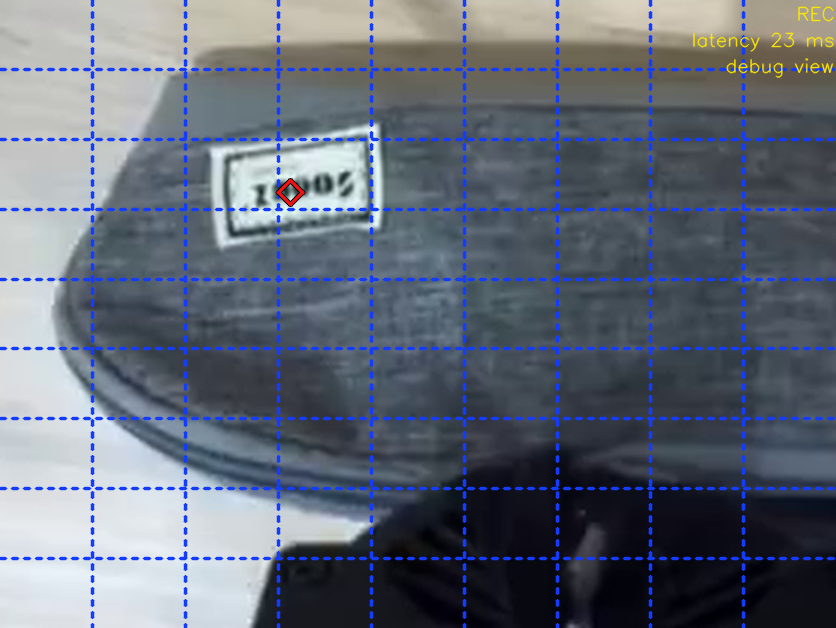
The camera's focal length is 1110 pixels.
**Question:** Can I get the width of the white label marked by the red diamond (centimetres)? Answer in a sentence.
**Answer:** The white label marked by the red diamond is roughly 2.0cm across.

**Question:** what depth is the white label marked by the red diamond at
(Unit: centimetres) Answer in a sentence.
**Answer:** The white label marked by the red diamond lies at roughly 22.2cm from the camera.

